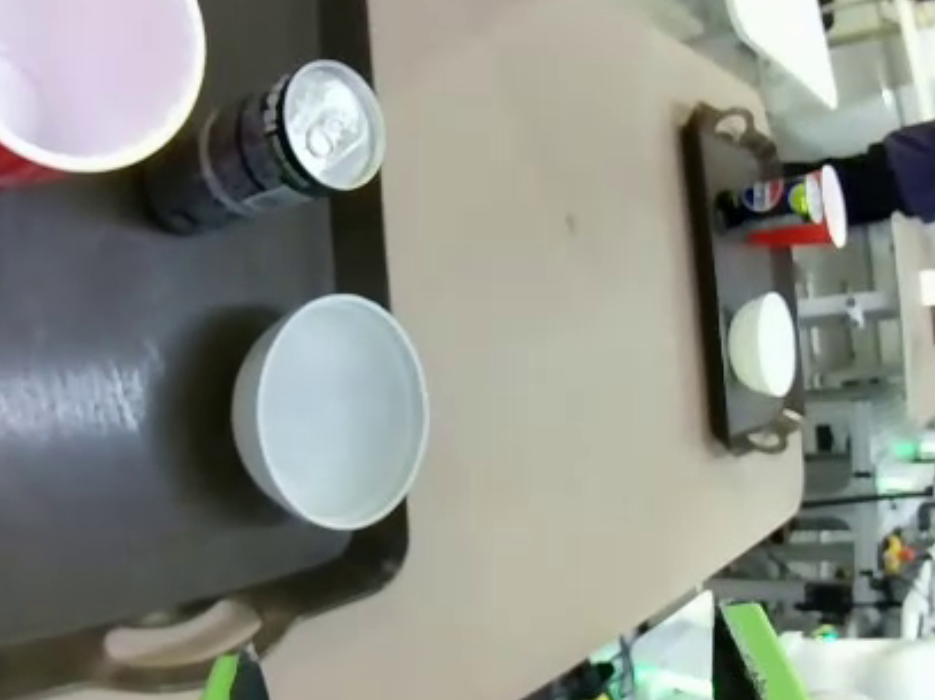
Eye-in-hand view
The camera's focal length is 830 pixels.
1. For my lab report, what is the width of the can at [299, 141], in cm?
4.8 cm
